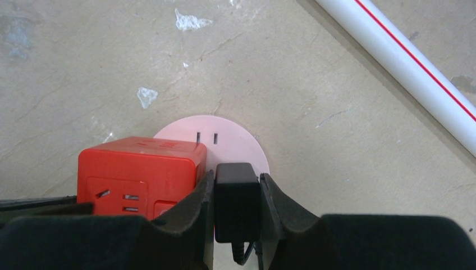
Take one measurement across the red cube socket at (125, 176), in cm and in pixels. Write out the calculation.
True size ~ 5.8 cm
Edges: (78, 172), (196, 182)
Size in the image = sqrt((196 - 78)**2 + (182 - 172)**2) = 118 px
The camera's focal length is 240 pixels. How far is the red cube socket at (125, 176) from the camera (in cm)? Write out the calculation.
Depth = focal length * true size / size in the image = 240 * 5.8 / 118 = 11.8 cm
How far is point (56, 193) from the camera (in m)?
0.207
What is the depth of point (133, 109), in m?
0.203
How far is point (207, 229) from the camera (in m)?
0.089
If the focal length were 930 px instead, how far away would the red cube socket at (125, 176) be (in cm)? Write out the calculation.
Depth = focal length * true size / size in the image = 930 * 5.8 / 118 = 45.7 cm
